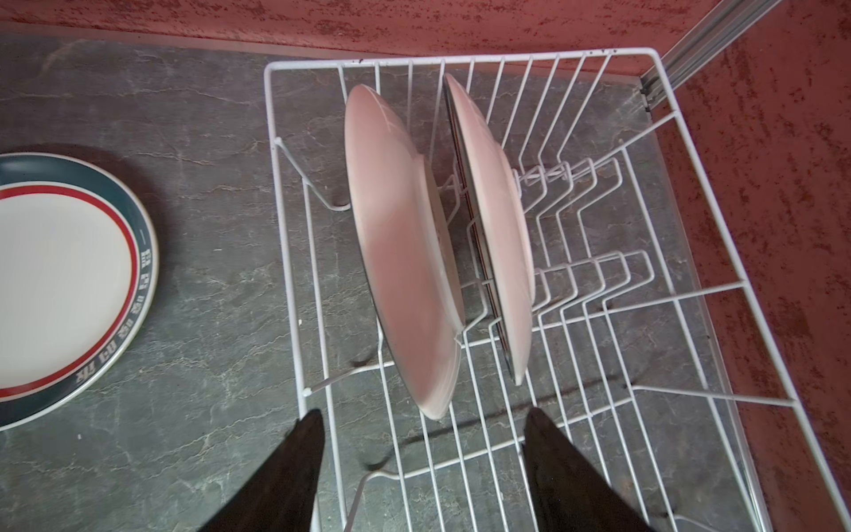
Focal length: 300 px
**Question:** Which way should the dish rack at (574, 333) slide to reach the nearer side edge of the photo, right or left?
**Answer:** right

**Question:** If you counted objects on each side of the photo's vertical midline, which side's count, left or right, would leave out the dish rack at (574, 333)?
**Answer:** left

